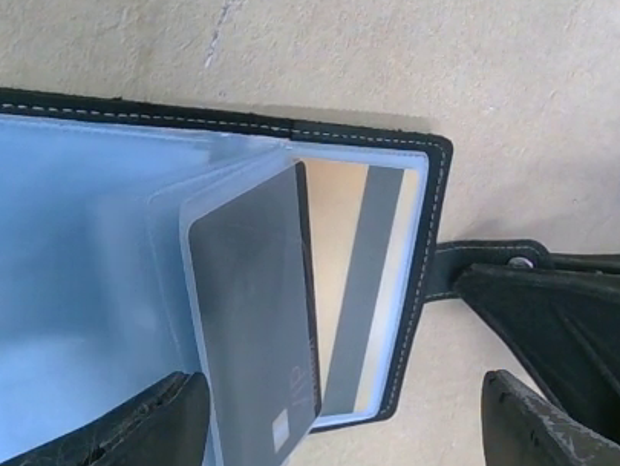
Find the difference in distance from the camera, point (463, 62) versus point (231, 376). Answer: 5.7 cm
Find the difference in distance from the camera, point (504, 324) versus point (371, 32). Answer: 3.0 cm
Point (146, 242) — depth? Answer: 17.1 cm
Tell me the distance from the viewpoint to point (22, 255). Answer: 16.0 cm
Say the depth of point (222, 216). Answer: 15.0 cm
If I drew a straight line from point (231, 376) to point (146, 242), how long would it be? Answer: 4.0 cm
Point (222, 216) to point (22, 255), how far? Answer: 4.9 cm
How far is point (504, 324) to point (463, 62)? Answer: 9.0 cm
